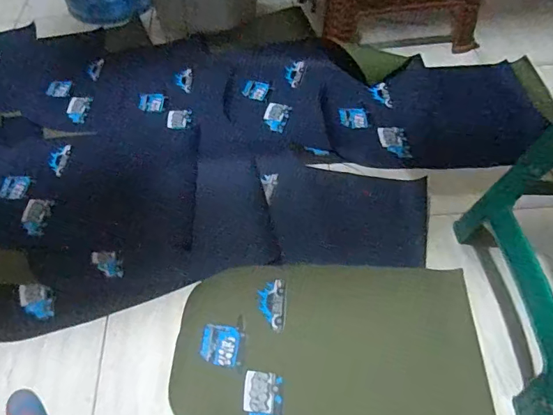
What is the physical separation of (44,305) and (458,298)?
661mm

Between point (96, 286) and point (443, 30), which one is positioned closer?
point (96, 286)

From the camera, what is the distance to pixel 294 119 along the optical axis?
97.3 cm

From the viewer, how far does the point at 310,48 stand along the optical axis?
43.10 inches

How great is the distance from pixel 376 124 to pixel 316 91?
0.536 ft

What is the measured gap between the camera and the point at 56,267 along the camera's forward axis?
736 mm

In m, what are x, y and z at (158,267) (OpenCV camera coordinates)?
(-0.209, 0.106, 0.760)

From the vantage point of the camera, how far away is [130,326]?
67.4 cm

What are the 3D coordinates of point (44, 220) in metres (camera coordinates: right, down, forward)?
(-0.437, 0.025, 0.797)

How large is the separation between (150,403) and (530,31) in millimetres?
1227

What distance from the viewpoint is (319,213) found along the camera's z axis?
0.814m

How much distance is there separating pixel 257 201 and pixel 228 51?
476mm

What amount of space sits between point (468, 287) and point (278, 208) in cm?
33.2

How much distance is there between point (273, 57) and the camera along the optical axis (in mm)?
1099

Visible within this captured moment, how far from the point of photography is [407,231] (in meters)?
0.788

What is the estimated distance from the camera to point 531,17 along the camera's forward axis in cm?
124.1

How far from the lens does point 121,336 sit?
663 millimetres

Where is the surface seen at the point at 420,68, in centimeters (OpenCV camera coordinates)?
(33.3, -32.8, 109.4)

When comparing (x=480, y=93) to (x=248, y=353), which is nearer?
(x=248, y=353)

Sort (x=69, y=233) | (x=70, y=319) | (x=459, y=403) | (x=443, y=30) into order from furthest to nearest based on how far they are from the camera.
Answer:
1. (x=443, y=30)
2. (x=69, y=233)
3. (x=70, y=319)
4. (x=459, y=403)

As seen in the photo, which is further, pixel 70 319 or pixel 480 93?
pixel 480 93

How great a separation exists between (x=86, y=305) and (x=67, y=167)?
32.7cm

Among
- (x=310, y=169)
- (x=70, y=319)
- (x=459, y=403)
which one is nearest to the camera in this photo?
(x=459, y=403)
